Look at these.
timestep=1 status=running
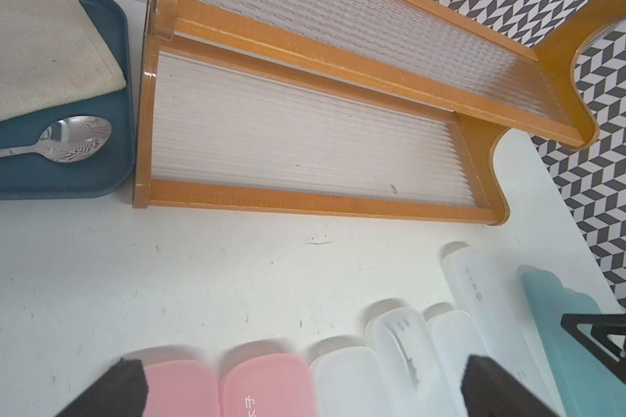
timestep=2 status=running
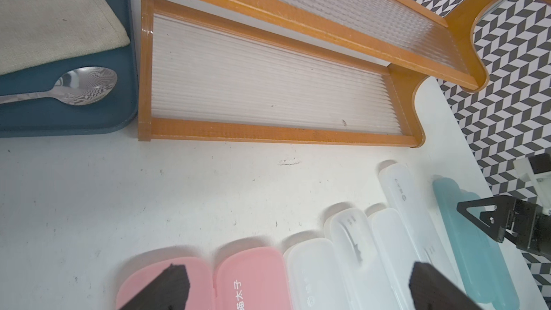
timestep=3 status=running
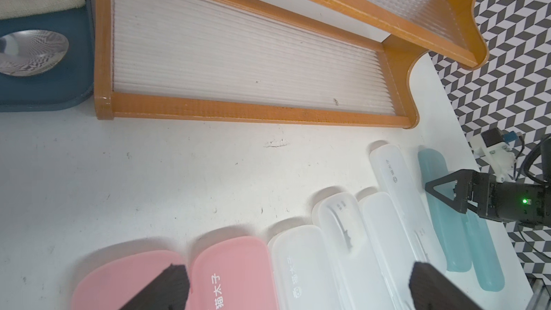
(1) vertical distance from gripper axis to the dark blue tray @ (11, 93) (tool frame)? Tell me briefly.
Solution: Should be 3.1 centimetres up.
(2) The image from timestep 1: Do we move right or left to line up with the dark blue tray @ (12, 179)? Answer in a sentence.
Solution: The answer is left.
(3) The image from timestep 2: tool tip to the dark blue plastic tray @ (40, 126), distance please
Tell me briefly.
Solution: About 26.3 centimetres.
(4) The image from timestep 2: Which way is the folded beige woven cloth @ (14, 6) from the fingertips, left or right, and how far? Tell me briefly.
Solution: Just about 26.6 centimetres to the left.
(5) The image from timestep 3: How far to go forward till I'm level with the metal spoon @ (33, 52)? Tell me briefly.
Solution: 14.0 centimetres.
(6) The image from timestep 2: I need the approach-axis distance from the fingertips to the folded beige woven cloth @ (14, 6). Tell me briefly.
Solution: Around 19.8 centimetres to go.
